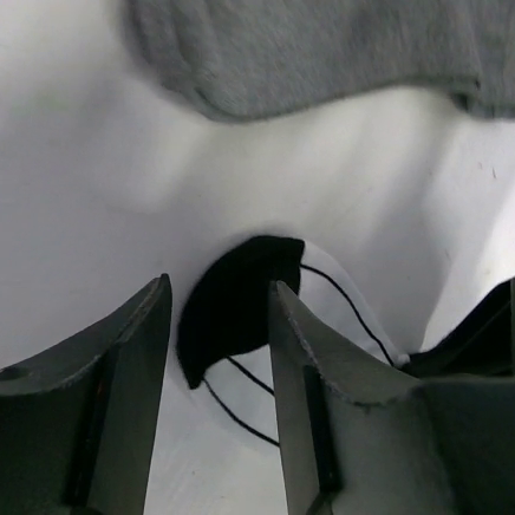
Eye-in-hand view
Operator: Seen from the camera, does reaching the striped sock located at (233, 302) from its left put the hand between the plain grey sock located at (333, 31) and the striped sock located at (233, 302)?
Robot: no
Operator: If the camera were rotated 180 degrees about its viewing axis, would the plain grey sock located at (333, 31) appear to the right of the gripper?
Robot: no
